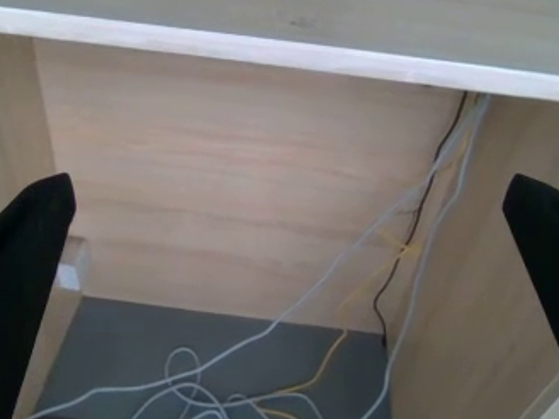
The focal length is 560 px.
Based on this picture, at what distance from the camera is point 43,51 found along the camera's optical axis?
86.5 cm

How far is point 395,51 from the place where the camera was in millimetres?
341

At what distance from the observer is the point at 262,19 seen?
0.358 meters

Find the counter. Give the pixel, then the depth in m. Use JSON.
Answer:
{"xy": [220, 43], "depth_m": 0.334}

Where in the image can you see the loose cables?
[254, 409]

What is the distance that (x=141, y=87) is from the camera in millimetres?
898

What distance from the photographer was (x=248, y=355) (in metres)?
1.218

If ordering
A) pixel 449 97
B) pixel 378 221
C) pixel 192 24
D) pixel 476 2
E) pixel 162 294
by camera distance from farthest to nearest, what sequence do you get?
pixel 162 294, pixel 378 221, pixel 449 97, pixel 476 2, pixel 192 24

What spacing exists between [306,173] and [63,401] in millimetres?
676

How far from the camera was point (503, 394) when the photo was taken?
2.338 ft

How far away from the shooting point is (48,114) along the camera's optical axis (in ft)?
3.068

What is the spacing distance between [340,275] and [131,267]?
44.5 cm

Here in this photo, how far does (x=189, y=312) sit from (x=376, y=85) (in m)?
0.680

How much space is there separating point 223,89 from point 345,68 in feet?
1.895

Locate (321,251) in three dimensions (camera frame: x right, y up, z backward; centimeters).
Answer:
(8.3, -8.5, -113.0)

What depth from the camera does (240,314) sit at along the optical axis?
50.58 inches

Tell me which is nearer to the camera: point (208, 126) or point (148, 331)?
point (208, 126)

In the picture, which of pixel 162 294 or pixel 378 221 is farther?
pixel 162 294

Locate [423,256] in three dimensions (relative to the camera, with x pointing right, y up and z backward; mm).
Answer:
(268, -89, -1062)
